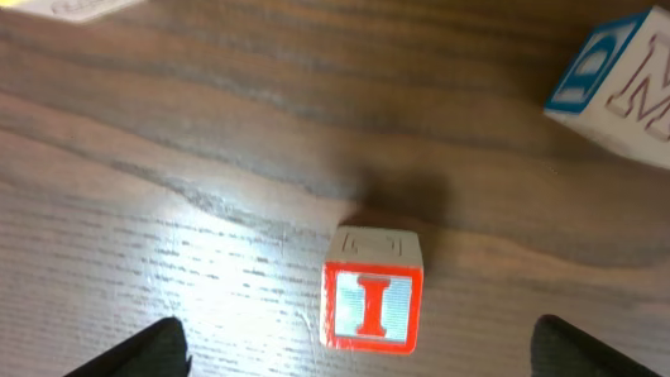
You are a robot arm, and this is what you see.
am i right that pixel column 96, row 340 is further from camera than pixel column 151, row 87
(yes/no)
Yes

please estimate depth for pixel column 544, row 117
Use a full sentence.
From the viewpoint of this photo, pixel column 544, row 117 is 13.2 centimetres away.

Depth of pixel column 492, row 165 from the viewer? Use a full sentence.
In this image, the depth of pixel column 492, row 165 is roughly 13.8 centimetres.

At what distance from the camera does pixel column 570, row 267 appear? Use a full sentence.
The camera is separated from pixel column 570, row 267 by 14.2 centimetres.

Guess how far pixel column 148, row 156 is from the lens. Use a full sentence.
Relative to the camera, pixel column 148, row 156 sits at a depth of 15.3 centimetres.

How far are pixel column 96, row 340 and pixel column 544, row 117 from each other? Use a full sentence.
Pixel column 96, row 340 and pixel column 544, row 117 are 19.7 centimetres apart.

